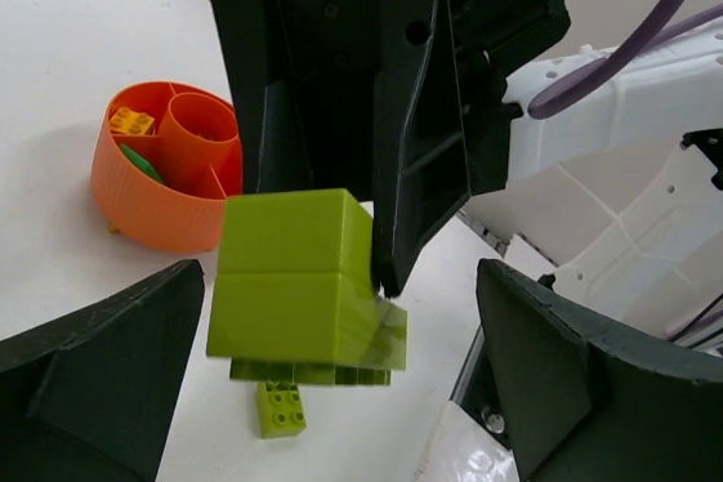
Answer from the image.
Q1. To make the green brick near 281,416 bump the yellow lego near 126,123 by a sideways shove, should the shove go leftward or rightward, as the camera sees it?
A1. Leftward.

Q2. If this image were a map with north pointing down, which of the yellow lego near 126,123 or the green brick near 281,416 would lie further north?
A2. The green brick.

Q3. Suppose the green brick near 281,416 is rotated so it points at the yellow lego near 126,123. Does it then point right or left in the camera's view?
A3. Left.

Q4. If the picture were mirrored top-to-bottom, would the green brick near 281,416 then sit nearer the bottom edge than the yellow lego near 126,123?
A4. No.

